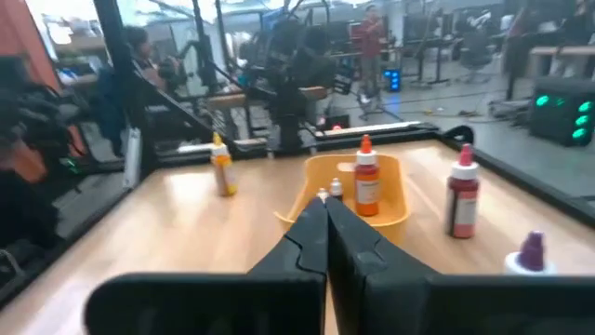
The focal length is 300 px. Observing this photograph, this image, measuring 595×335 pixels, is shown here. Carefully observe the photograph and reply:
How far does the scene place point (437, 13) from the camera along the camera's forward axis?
3.896m

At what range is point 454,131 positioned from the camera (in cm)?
71.1

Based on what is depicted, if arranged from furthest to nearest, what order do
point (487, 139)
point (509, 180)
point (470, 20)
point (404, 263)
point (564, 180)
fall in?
point (470, 20)
point (487, 139)
point (564, 180)
point (509, 180)
point (404, 263)

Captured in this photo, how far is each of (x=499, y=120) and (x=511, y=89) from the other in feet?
1.281

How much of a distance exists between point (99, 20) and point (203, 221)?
0.482 meters

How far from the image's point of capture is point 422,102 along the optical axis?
3.937 metres

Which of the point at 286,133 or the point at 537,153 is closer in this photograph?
the point at 286,133

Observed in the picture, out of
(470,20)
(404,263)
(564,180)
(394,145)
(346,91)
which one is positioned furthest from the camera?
(470,20)

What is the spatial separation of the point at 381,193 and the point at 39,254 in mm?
503

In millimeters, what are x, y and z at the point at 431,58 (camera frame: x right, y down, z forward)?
(1833, -1451, 4052)

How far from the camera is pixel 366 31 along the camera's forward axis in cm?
372.4

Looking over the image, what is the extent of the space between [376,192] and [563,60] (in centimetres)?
400.4

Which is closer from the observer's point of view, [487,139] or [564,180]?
[564,180]

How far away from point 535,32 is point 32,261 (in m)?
4.649

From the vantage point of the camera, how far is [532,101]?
3.160 m

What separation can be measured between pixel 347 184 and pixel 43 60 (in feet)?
8.582

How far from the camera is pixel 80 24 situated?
8.124 ft

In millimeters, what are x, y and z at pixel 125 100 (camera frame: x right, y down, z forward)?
(-390, -149, 687)

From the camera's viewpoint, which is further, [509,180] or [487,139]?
[487,139]

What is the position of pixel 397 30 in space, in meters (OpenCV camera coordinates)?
(1.325, -1.767, 3.920)

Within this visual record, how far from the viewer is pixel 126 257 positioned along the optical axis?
420 mm

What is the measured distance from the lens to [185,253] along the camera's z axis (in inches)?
16.31

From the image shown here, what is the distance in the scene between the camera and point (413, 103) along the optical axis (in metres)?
3.901
